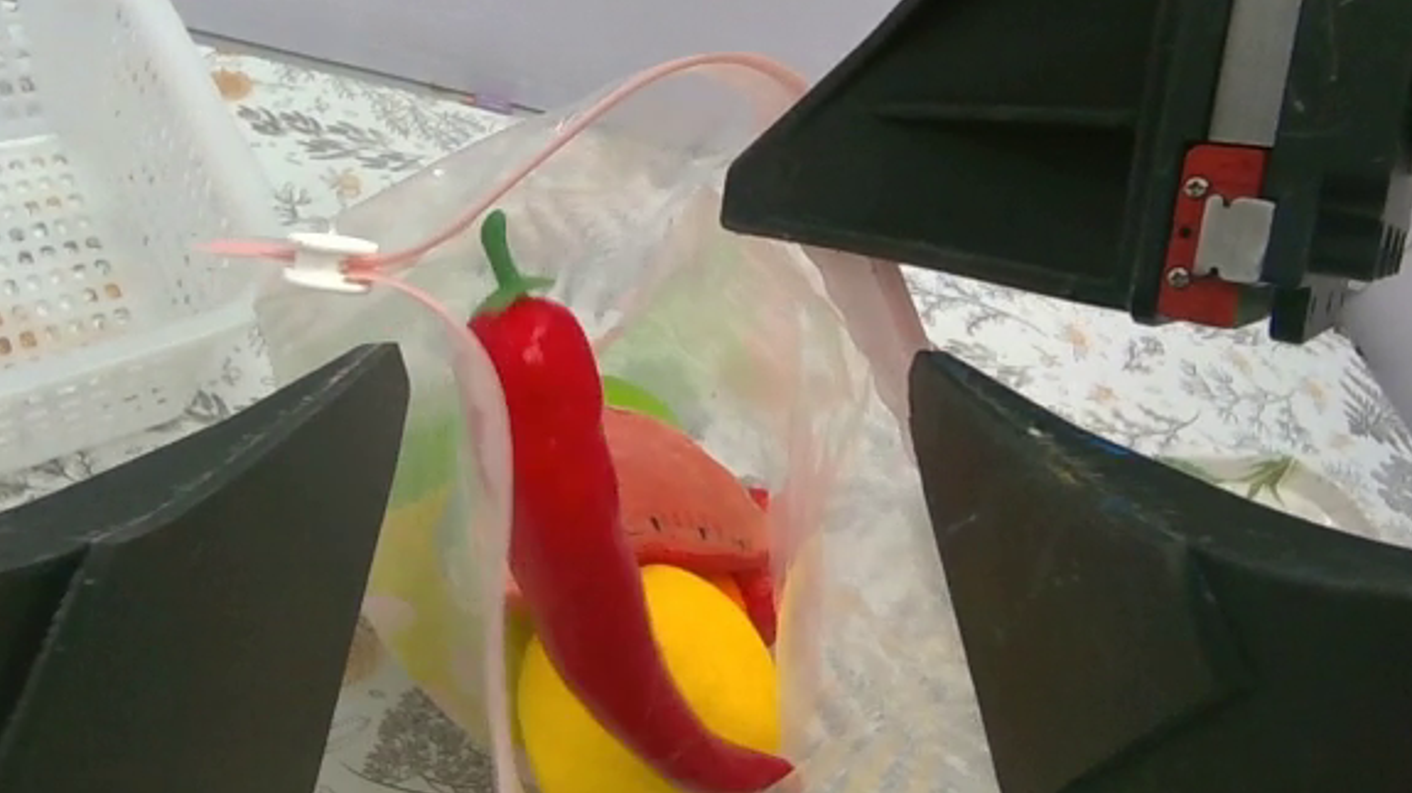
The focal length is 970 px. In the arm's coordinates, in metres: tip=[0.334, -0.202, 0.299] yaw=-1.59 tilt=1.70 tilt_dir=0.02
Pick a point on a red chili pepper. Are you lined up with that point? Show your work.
Red chili pepper: at (570, 556)
Going straight down, the gripper lands at: (579, 519)
Gap right in the image: about 0.001 m
Gap up in the image: about -0.003 m
Image right, in the arm's axes = (cos(yaw), sin(yaw)) = (cos(-1.59), sin(-1.59)) = (-0.019, -1.000)
Image up, in the arm's axes = (-sin(yaw), cos(yaw)) = (1.000, -0.019)
Move = gap right * image right + gap up * image up = 0.001 * (-0.019, -1.000) + (-0.003) * (1.000, -0.019) = (-0.003, -0.001) m
Goal = tip + move = (0.334, -0.202) + (-0.003, -0.001) = (0.331, -0.203) m
Distance to move = sqrt((-0.003)^2 + (-0.001)^2) = 0.003 m
Lined up (within 0.02 m)? 0.003 < 0.02, so yes
